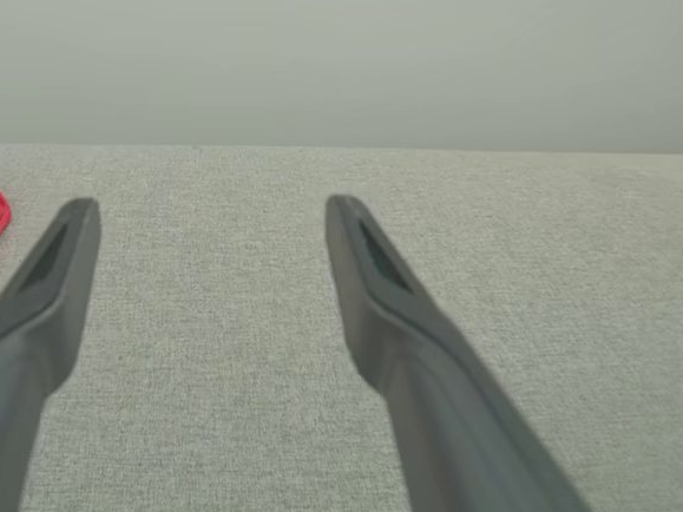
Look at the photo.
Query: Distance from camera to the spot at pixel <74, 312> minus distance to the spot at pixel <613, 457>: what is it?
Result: Around -8.0 in, I think.
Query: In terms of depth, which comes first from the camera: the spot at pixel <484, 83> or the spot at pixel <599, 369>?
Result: The spot at pixel <599, 369> is nearer.
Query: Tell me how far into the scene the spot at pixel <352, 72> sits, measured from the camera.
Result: 25.9 in.
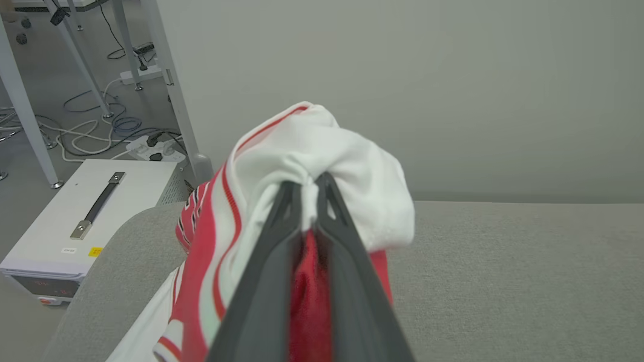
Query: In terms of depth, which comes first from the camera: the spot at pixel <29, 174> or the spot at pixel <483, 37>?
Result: The spot at pixel <483, 37> is nearer.
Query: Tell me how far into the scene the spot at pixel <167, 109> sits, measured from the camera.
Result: 47.5 in.
